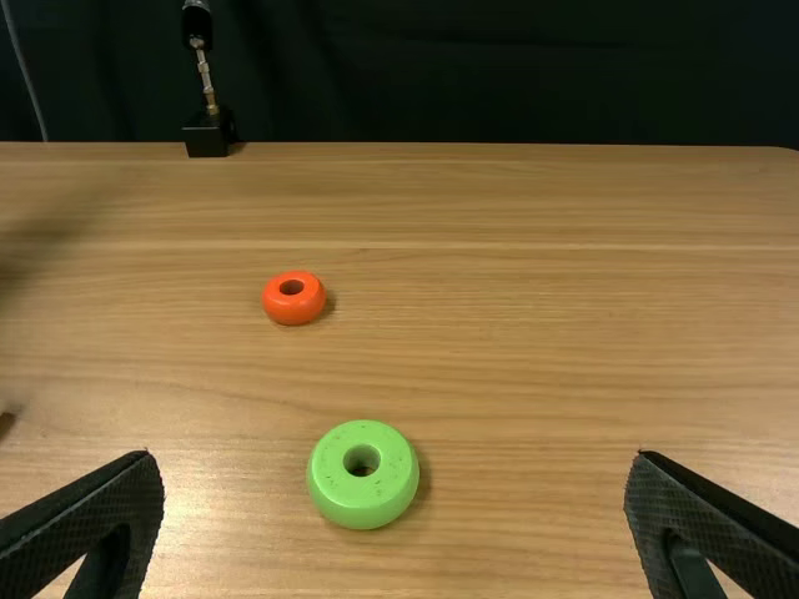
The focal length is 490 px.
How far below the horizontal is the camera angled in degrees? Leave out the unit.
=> 39
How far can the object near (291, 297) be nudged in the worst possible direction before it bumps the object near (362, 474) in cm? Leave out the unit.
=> 10
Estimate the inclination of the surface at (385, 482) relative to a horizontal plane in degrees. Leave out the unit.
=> 0
